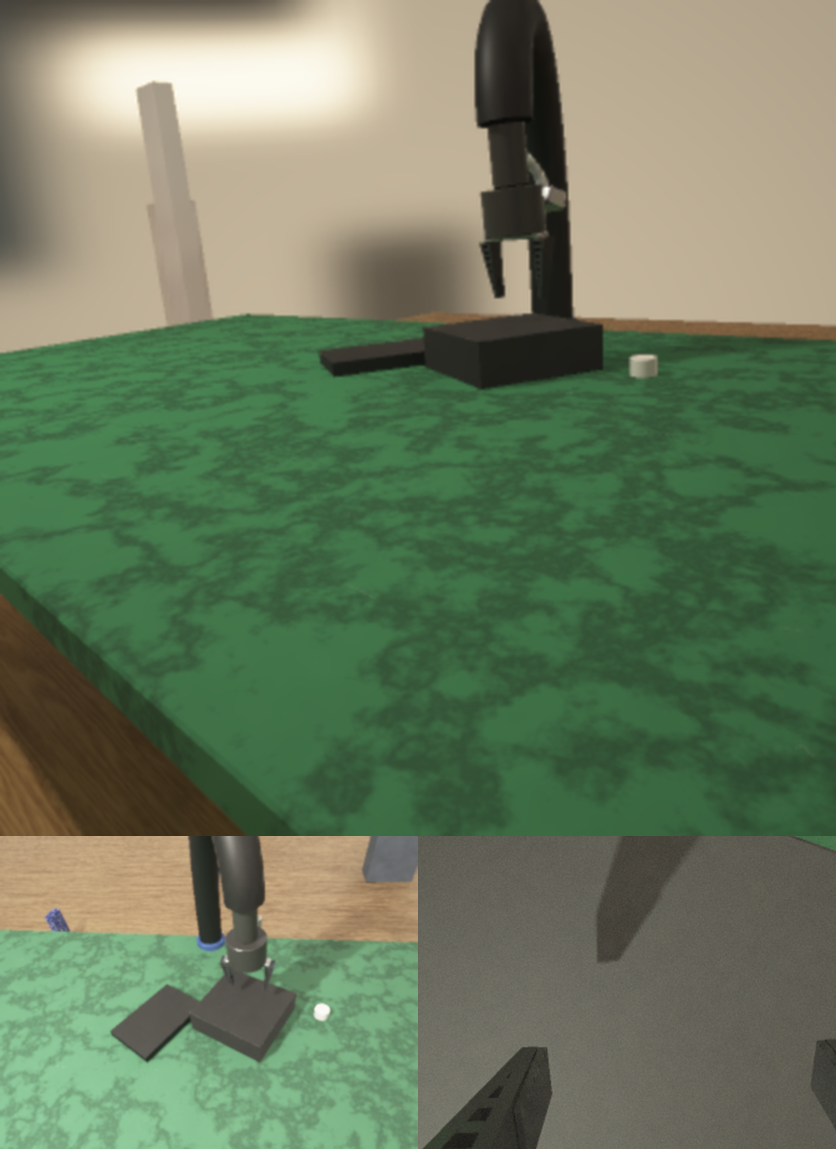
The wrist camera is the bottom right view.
Looking through the camera, the box seen at (643, 988) is about 15.6 cm away.
The camera is separated from the spot at (796, 946) by 15.1 cm.
The Euclidean distance from the spot at (745, 1097) to the box seen at (643, 988) measures 5.7 cm.
